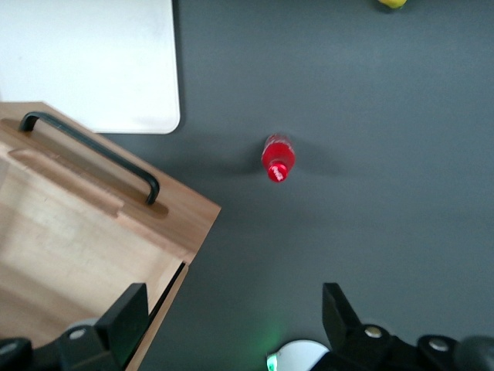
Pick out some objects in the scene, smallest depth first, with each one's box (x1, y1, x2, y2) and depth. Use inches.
1. wooden box: [0, 103, 219, 347], 16.0 in
2. red bottle: [262, 134, 296, 182], 16.9 in
3. white tray: [0, 0, 180, 134], 21.9 in
4. white computer mouse: [267, 340, 329, 371], 27.6 in

